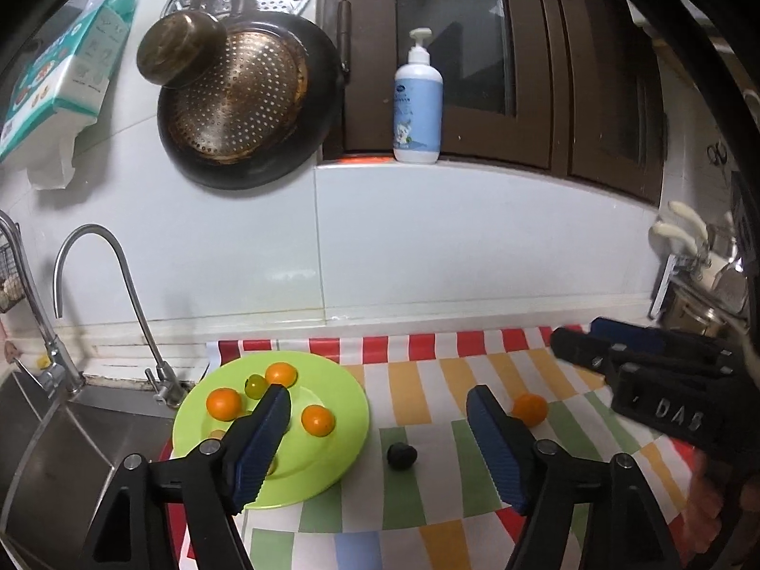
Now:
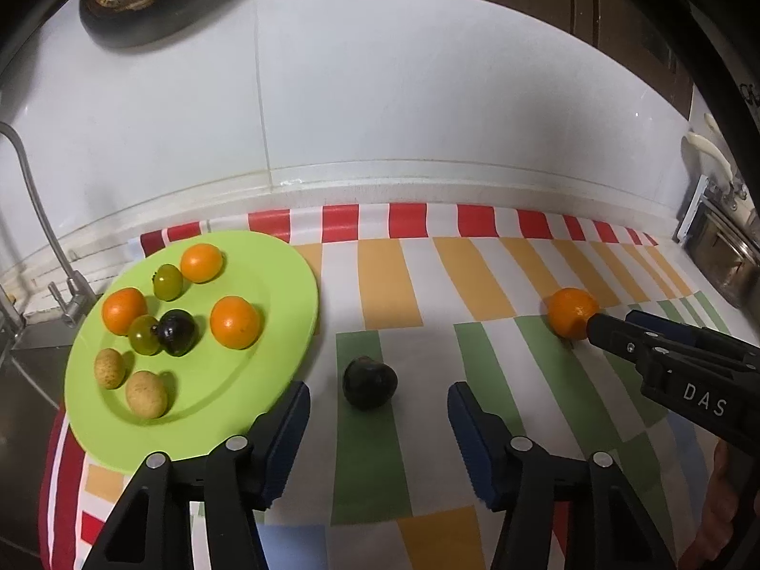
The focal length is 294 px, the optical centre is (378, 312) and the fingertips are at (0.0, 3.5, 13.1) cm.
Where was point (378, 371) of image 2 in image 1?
[407, 449]
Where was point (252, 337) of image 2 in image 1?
[330, 429]
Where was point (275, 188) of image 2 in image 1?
[328, 322]
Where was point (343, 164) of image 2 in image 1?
[377, 306]
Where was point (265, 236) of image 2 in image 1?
[322, 358]
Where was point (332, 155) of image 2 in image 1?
[370, 299]
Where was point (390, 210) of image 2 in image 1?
[410, 340]
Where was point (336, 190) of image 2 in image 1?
[372, 326]
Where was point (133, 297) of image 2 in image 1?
[234, 396]
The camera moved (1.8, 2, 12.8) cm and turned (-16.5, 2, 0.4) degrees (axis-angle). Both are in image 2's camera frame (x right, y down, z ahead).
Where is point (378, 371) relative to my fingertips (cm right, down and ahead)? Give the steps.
In image 1: (407, 449)
Lens distortion: too large to triangulate
Depth by eye ≈ 14.3 cm
Right of the camera = (x - centre x) * depth / focal length = (378 - 378) * 14.3 / 294 = 0.0 cm
Down from the camera = (y - centre y) * depth / focal length = (371 - 312) * 14.3 / 294 = 2.9 cm
From the fingertips = (right, down, depth) - fingertips = (0.0, 2.9, 14.3) - (0.0, 3.5, 13.1) = (0.0, -0.6, 1.2) cm
Would closing now pinch that exact spot? maybe
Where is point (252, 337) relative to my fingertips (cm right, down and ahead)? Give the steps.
In image 1: (330, 429)
Lens distortion: small
With the camera's turn undone = (330, 429) rotated by (16.5, -2, -0.4) degrees = (323, 339)
Shift in x = 323 - 252 = 71 px
Pixels from centre = 323 - 378 = -55 px
Depth = (focal length * move right - pixels from centre * move ahead) / shift = (294 * 1.8 - (-55) * 12.8) / 71 = (529.2 - (-704)) / 71 = 1233.2 / 71 = 17.4 cm
Right of the camera ≈ -7.9 cm
Down from the camera ≈ 1.6 cm
From the fingertips = (right, down, depth) - fingertips = (-7.9, 1.6, 17.4) - (0.0, 3.5, 13.1) = (-7.9, -1.9, 4.3) cm
Would closing now pinch that exact spot? no
